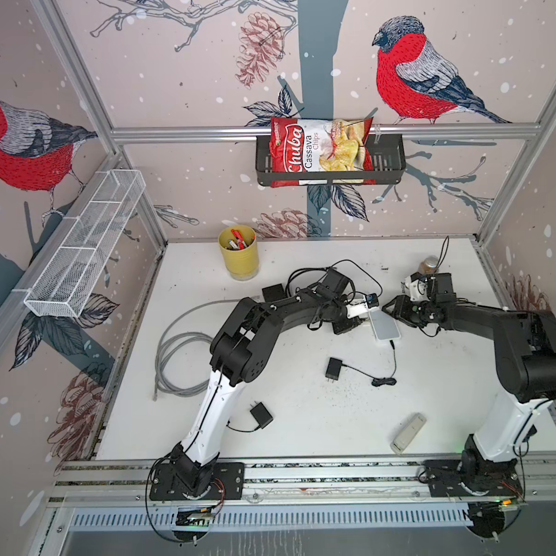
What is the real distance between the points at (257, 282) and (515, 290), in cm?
84.3
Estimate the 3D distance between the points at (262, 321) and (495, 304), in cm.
80.3
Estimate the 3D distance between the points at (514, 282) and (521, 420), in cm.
65.9
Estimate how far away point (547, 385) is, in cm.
50.6
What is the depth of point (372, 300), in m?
0.887
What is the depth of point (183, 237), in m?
1.268
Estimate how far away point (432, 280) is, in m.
0.834
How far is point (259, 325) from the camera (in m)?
0.633
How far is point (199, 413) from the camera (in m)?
0.629
